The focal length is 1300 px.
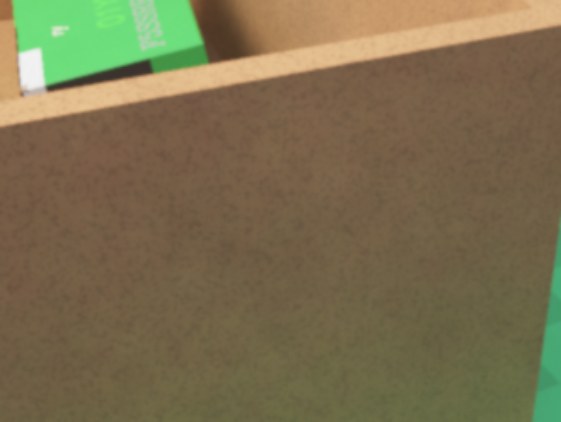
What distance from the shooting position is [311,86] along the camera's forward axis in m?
0.33

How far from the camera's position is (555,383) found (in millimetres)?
482

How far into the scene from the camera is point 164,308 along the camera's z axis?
0.36m

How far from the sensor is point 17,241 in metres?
0.33

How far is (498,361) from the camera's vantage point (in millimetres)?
419

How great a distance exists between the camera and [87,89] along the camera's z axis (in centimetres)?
32.2

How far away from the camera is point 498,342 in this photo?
1.357ft
